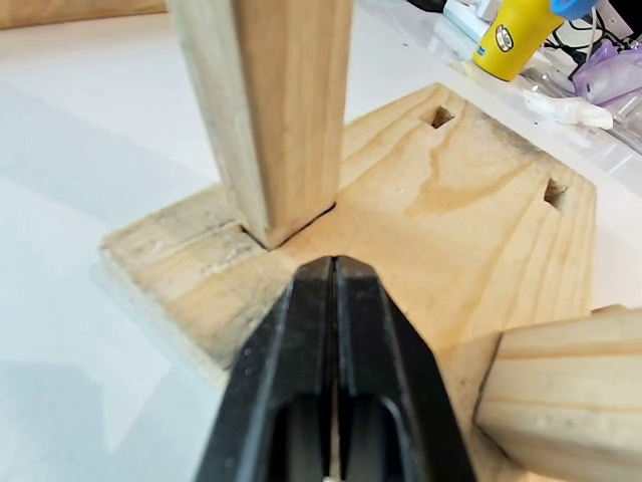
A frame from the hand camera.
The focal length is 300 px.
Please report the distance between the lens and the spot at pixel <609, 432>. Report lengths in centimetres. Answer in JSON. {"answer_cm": 6.6}
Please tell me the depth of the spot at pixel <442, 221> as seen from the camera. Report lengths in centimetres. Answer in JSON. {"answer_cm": 13.3}
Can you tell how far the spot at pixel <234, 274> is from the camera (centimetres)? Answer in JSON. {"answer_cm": 9.6}
